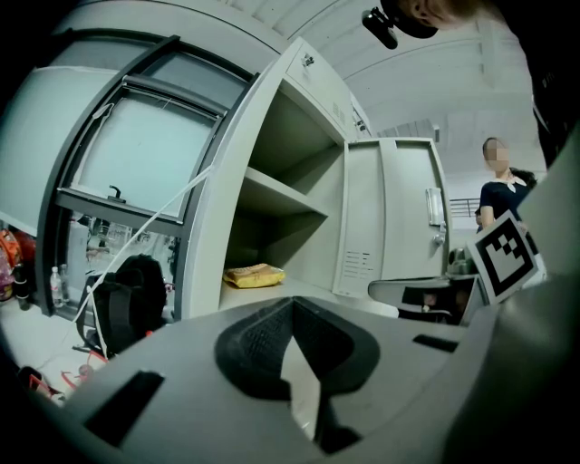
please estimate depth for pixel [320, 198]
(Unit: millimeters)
Roughly 407 mm from the viewpoint.
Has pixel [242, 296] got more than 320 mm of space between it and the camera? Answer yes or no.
no
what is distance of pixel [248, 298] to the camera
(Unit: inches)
7.5 in, roughly.
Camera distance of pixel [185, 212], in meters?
0.642 m or so.
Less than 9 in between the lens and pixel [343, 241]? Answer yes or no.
no
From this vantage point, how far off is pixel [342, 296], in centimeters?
Pixel [342, 296] sits about 28.9 cm away.
